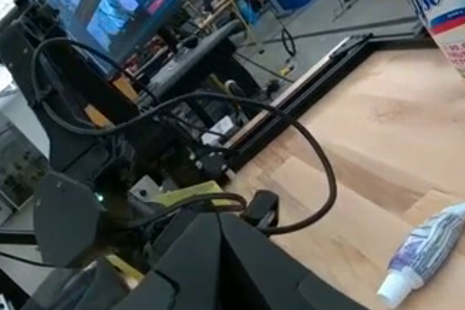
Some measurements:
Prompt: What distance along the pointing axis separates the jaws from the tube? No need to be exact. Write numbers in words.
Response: eighteen centimetres

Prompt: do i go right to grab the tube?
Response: yep

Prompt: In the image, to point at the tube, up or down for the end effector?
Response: down

